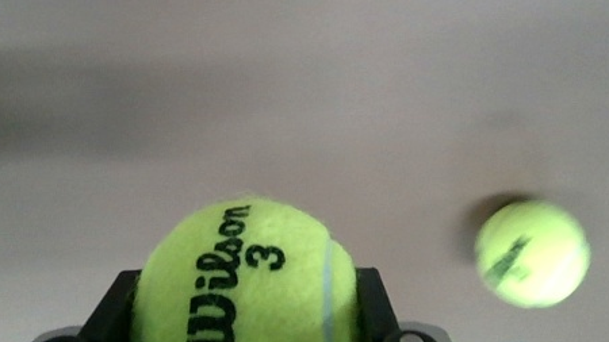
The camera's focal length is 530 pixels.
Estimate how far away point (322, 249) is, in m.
0.138
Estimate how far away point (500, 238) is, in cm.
35.2
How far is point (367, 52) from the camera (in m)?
0.331
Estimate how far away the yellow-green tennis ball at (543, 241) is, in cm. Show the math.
Real size ≈ 7.3 cm
Edge pixels: (495, 291), (570, 215)
Size in pixels = √((570 − 495)² + (291 − 215)²) = 107 px
Depth = focal length × real size / size in pixels = 530 × 7.3 / 107 = 36.2 cm
